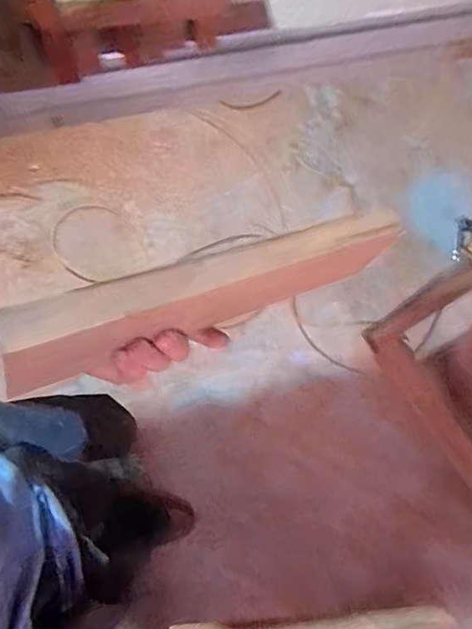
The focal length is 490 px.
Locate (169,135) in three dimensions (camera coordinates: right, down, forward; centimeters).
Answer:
(-21.6, -58.4, 159.3)

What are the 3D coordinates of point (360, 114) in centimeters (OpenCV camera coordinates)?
(41.4, -66.6, 162.3)

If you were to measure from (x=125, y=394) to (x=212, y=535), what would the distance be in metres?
0.447

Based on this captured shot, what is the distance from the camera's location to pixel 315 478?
51.97 inches

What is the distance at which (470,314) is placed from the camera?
1485mm

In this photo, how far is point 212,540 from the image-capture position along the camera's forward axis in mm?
1277

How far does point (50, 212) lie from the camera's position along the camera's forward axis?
149.1 centimetres

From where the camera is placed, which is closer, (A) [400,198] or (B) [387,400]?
(B) [387,400]

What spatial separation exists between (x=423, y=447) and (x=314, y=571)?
45.9cm

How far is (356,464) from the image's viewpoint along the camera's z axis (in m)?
1.315

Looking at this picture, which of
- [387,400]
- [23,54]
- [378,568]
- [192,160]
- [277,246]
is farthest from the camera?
[192,160]

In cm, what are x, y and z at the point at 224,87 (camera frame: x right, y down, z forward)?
(-1.7, -35.4, 76.5)

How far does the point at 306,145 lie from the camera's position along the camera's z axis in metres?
1.666

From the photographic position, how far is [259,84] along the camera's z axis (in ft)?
2.559

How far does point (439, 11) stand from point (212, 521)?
3.968ft

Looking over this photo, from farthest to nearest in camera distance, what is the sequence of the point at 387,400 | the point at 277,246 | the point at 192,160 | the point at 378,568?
1. the point at 192,160
2. the point at 387,400
3. the point at 378,568
4. the point at 277,246

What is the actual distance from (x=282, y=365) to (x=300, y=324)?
0.130m

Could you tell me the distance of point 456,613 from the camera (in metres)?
1.193

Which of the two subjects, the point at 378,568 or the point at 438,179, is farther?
the point at 438,179

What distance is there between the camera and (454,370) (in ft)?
4.832

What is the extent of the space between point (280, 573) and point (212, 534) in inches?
7.95

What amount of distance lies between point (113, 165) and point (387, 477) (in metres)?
1.244

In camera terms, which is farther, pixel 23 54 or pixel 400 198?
pixel 400 198
